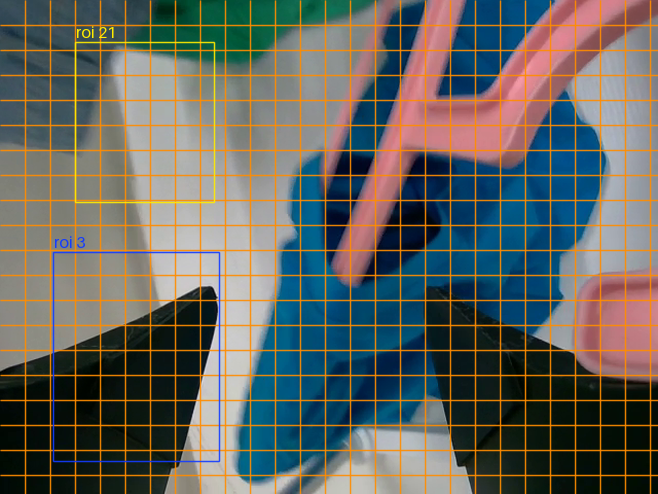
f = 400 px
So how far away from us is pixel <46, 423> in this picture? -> 63 mm
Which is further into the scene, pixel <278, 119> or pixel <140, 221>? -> pixel <140, 221>
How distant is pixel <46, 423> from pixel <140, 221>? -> 680 mm
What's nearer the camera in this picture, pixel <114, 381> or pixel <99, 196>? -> pixel <114, 381>
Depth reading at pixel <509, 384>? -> 76 mm
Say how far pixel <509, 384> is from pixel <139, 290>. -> 701 mm
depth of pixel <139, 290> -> 677 mm
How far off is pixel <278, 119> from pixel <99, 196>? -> 352 mm
